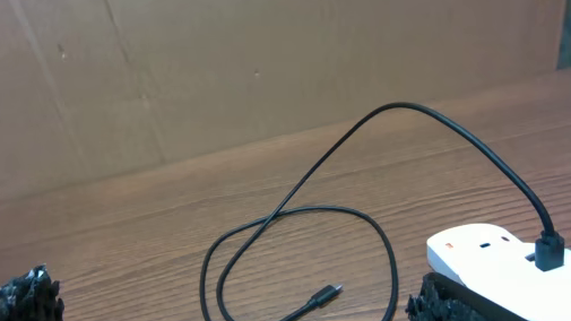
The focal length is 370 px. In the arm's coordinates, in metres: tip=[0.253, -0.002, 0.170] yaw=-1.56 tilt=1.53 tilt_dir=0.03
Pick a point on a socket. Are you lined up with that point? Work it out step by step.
Socket: at (511, 259)
Where the gripper would land if it went straight down: below the image
Error right in the image ≈ 0.146 m
Error up in the image ≈ 0.115 m
Image right, in the arm's axes = (cos(yaw), sin(yaw)) = (cos(-1.56), sin(-1.56)) = (0.011, -1.000)
Image up, in the arm's axes = (-sin(yaw), cos(yaw)) = (1.000, 0.011)
Move = error right × image right + error up × image up = 0.146 × (0.011, -1.000) + 0.115 × (1.000, 0.011) = (0.117, -0.145) m
New position = tip + move = (0.253, -0.002) + (0.117, -0.145) = (0.370, -0.147) m
Distance to move = √(0.117² + (-0.145)²) = 0.186 m
Lined up (within 0.02 m)? 0.186 ≥ 0.02, so no
